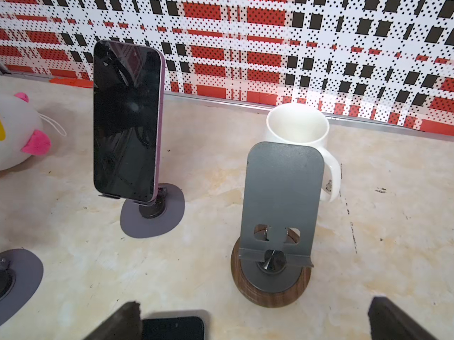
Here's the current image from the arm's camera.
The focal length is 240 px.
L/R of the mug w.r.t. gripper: right
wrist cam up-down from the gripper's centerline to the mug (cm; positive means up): 0.8
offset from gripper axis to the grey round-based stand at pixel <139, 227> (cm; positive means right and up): -14.5, -9.4
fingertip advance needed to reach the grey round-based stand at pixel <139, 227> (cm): 18.8
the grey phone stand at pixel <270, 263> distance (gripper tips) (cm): 17.5
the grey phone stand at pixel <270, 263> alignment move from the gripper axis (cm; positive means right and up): 2.0, -10.6
